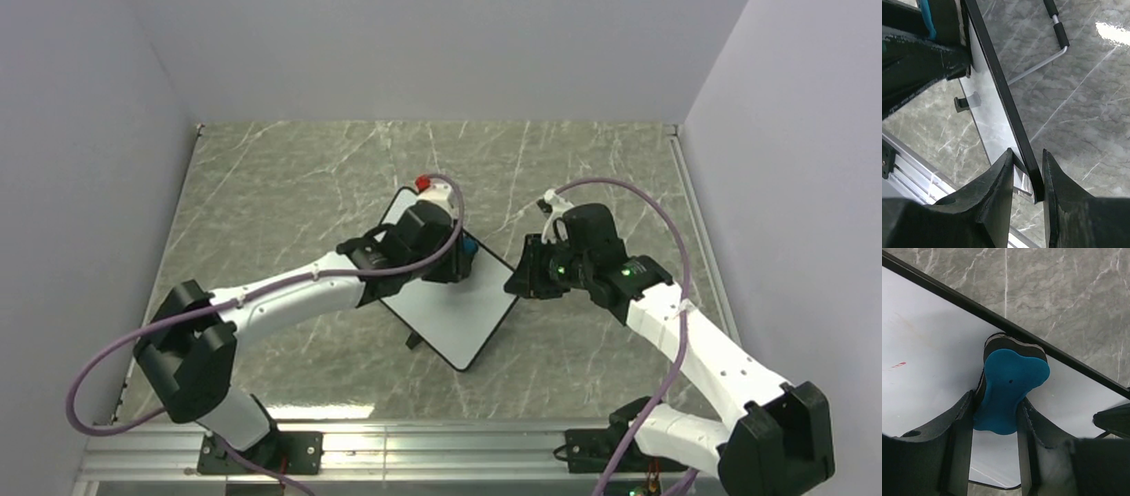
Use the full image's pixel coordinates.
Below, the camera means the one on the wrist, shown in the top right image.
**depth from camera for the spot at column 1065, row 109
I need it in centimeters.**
27.0 cm.

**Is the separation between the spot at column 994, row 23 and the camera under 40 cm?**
Yes.

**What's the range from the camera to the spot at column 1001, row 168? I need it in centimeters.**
11.2 cm.

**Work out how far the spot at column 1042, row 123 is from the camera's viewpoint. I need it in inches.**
11.4 in.

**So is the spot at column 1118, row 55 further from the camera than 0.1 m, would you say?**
Yes.

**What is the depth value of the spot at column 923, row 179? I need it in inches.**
17.5 in.

